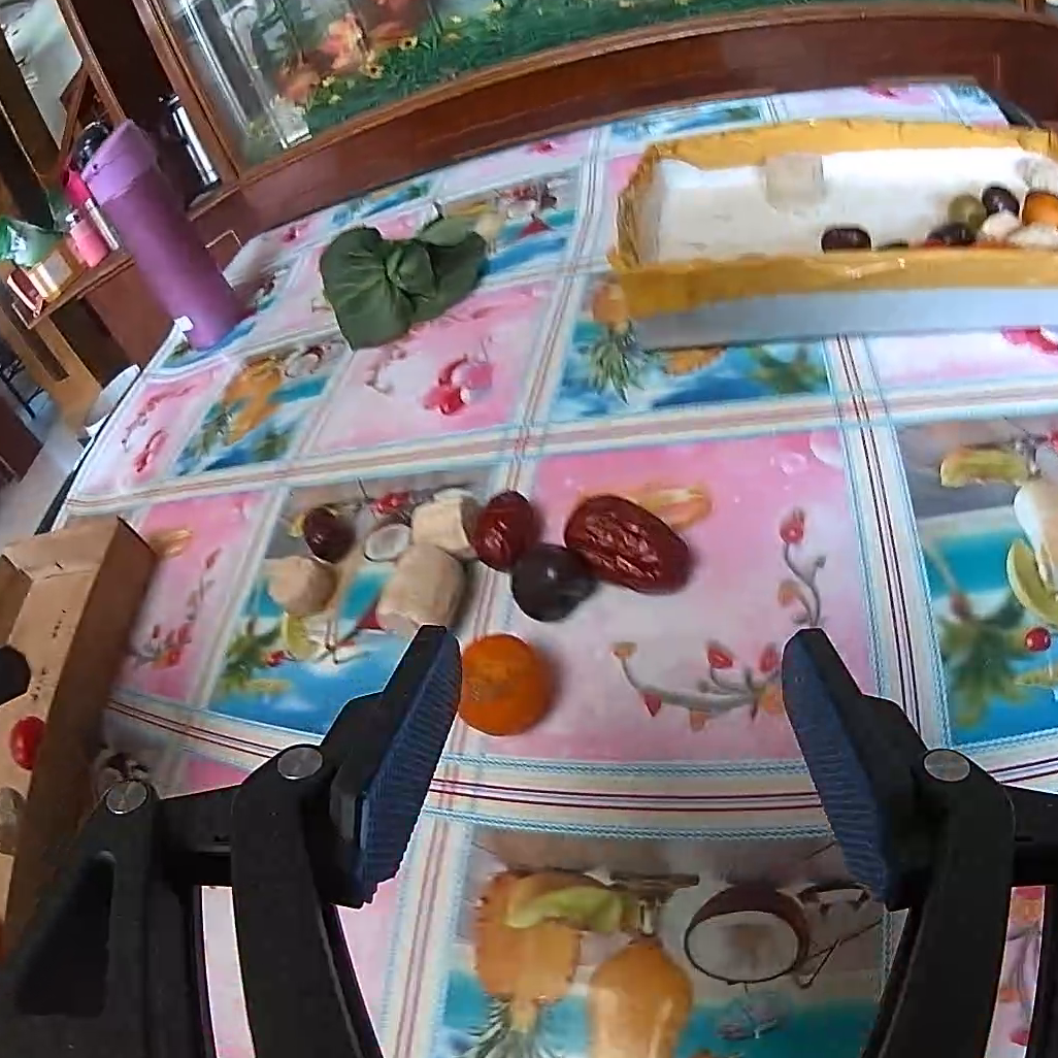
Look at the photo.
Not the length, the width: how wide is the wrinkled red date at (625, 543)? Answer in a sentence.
For the wrinkled red date at (625, 543), the width is 2.8cm.

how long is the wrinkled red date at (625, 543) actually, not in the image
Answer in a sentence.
The longest visible dimension of the wrinkled red date at (625, 543) is 4.5cm.

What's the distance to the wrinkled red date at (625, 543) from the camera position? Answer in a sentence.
The estimated depth of the wrinkled red date at (625, 543) from the camera is 20.9cm.

